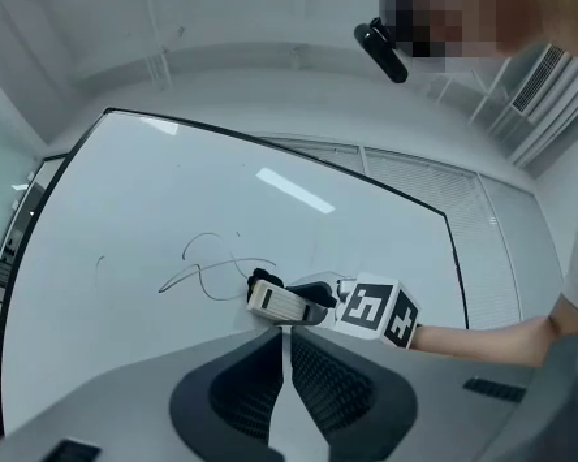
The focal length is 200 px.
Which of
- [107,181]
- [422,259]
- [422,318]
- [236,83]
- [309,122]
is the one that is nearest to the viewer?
[107,181]

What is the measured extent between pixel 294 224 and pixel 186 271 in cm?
22.7

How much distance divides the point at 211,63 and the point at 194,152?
1967 millimetres

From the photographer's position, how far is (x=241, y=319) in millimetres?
300

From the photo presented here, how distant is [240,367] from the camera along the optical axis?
0.222 feet

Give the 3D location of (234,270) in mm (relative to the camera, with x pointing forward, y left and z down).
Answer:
(329, 93, 68)

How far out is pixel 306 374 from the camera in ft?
0.299

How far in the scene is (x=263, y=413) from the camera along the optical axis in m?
0.077

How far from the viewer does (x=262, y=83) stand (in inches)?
59.92

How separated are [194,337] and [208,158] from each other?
1.153 feet

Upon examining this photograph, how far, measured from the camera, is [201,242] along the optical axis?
12.78 inches

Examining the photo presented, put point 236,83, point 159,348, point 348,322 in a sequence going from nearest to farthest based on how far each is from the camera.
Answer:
point 348,322, point 159,348, point 236,83

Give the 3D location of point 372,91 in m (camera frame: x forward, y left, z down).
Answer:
(1.592, -0.811, -1.347)

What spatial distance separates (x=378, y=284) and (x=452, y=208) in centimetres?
139.6

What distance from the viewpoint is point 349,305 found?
21.3 centimetres

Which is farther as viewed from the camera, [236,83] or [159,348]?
[236,83]

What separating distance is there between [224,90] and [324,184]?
1.616 metres

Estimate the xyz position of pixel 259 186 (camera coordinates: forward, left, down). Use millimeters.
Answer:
(414, 63, -96)

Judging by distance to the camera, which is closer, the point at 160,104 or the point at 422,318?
the point at 422,318

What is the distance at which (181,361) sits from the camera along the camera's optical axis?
64 millimetres

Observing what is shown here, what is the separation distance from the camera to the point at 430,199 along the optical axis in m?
1.142

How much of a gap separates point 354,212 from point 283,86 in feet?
5.311

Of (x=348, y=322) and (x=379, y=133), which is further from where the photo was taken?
(x=379, y=133)
